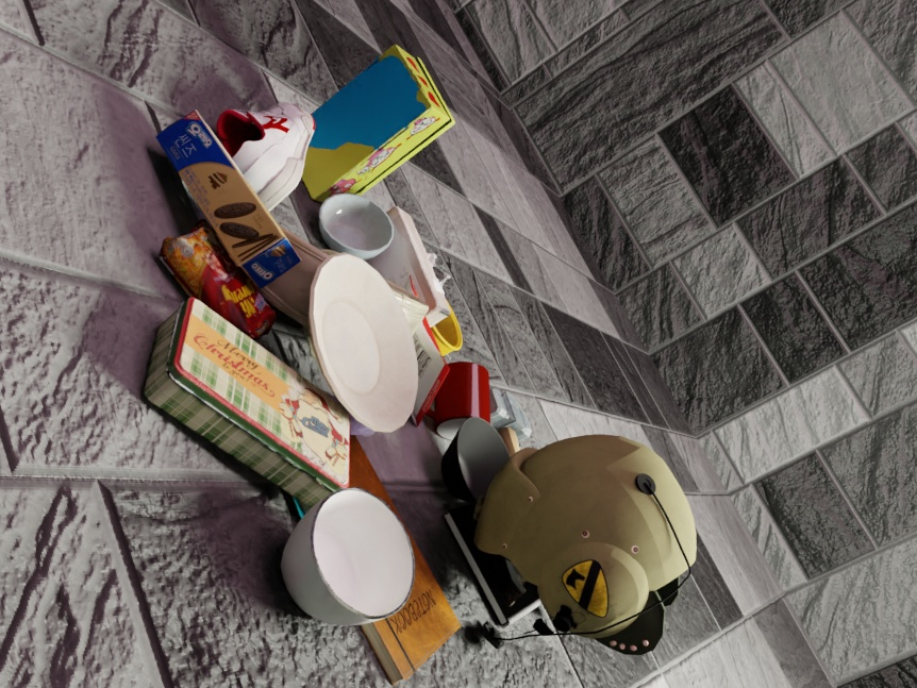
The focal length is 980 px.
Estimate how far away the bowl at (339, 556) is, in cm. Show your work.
Opposite edges: (350, 487), (349, 625)
True size ≈ 11.9 cm
Size in the image = √((350 − 349)² + (625 − 487)²) = 138 px
Depth = focal length × true size / size in the image = 980 × 11.9 / 138 = 84.5 cm
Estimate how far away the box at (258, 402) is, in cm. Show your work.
Opposite edges: (155, 338), (349, 480)
True size ≈ 21.7 cm
Size in the image = √((349 − 155)² + (480 − 338)²) = 240 px
Depth = focal length × true size / size in the image = 980 × 21.7 / 240 = 88.6 cm
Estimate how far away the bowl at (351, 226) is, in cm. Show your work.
Opposite edges: (318, 227), (394, 227)
True size ≈ 10.3 cm
Size in the image = 394 − 318 = 76 px
Depth = focal length × true size / size in the image = 980 × 10.3 / 76 = 132.8 cm
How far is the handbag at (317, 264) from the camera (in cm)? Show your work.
Opposite edges: (283, 274), (424, 331)
True size ≈ 17.4 cm
Size in the image = √((424 − 283)² + (331 − 274)²) = 152 px
Depth = focal length × true size / size in the image = 980 × 17.4 / 152 = 112.2 cm
